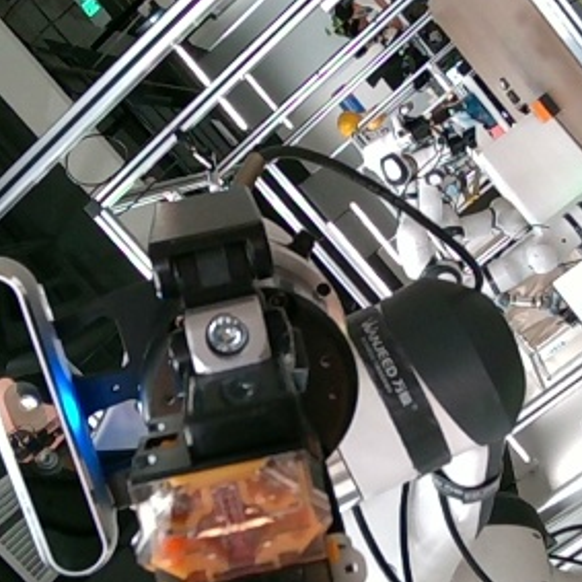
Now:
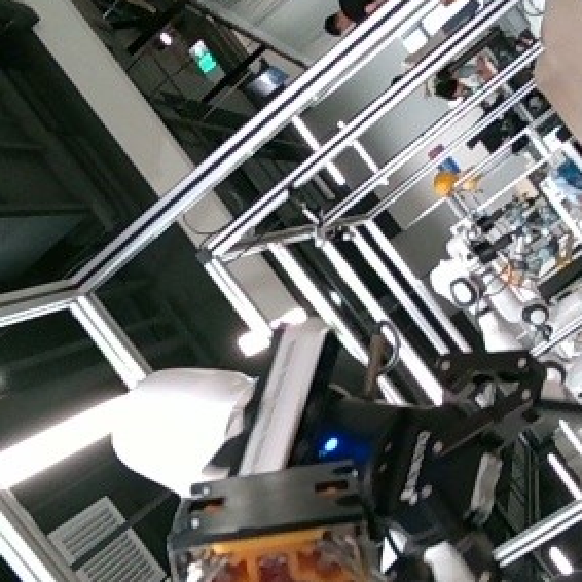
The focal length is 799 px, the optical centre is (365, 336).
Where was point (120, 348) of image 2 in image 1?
hidden
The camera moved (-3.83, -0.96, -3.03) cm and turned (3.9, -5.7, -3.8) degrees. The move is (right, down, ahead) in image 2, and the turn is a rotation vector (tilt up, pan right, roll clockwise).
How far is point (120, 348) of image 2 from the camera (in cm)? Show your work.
Same point in image 1: hidden, so can't triangulate
Depth ≈ 162.9 cm
